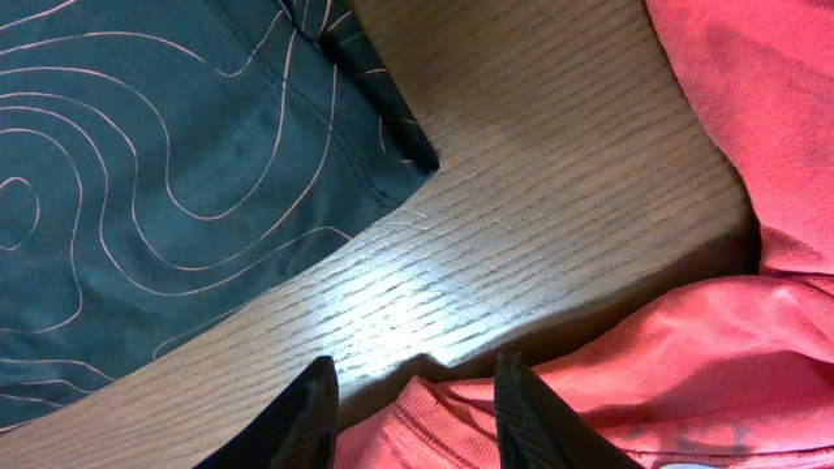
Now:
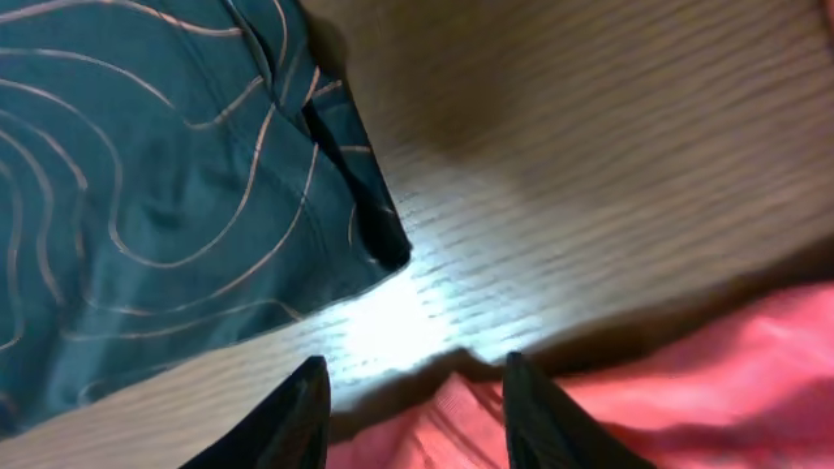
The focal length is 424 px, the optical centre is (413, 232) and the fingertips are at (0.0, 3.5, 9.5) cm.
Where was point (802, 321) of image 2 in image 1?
[690, 313]
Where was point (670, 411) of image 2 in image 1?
[593, 395]
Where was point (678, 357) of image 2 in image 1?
[593, 351]
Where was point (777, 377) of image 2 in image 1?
[676, 361]
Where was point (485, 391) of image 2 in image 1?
[444, 391]
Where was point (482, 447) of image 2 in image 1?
[443, 439]
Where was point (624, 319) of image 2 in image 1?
[553, 321]
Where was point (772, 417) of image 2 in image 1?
[676, 395]
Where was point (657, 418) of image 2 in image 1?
[586, 403]
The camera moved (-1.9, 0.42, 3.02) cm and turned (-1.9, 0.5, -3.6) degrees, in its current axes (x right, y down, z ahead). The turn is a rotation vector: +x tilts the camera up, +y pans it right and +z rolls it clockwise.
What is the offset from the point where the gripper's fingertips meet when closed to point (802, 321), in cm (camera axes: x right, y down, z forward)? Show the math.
Match in image 1: (690, 313)
Lens distortion: small
Without the rotation = (690, 313) rotated by (1.9, -0.5, 3.6) degrees = (678, 315)
Parallax in x = 678 - 802 = -124 px
Pixels from centre = 678 - 413 = 265 px
Depth = (focal length × move right - pixels from centre × move ahead) / parallax = (424 × (-1.9) - 265 × 3.02) / (-124) = (-805.6 - 800.3) / (-124) = -1605.9 / (-124) = 13.0 cm
Right of the camera ≈ 12.1 cm
Down from the camera ≈ 2.7 cm
From the fingertips = (right, down, depth) - fingertips = (12.1, 2.7, 13.0) - (0.0, 3.5, 9.5) = (12.1, -0.8, 3.5) cm
Between the fingers? no
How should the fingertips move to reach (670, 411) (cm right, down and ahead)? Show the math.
Match in image 1: (593, 395)
Lens distortion: small
Without the rotation = (593, 395) rotated by (1.9, -0.5, 3.6) degrees = (576, 389)
Parallax in x = 576 - 670 = -94 px
Pixels from centre = 576 - 413 = 163 px
Depth = (focal length × move right - pixels from centre × move ahead) / parallax = (424 × (-1.9) - 163 × 3.02) / (-94) = (-805.6 - 492.26) / (-94) = -1297.86 / (-94) = 13.8 cm
Right of the camera ≈ 8.5 cm
Down from the camera ≈ 5.9 cm
From the fingertips = (right, down, depth) - fingertips = (8.5, 5.9, 13.8) - (0.0, 3.5, 9.5) = (8.5, 2.4, 4.3) cm
Between the fingers? no
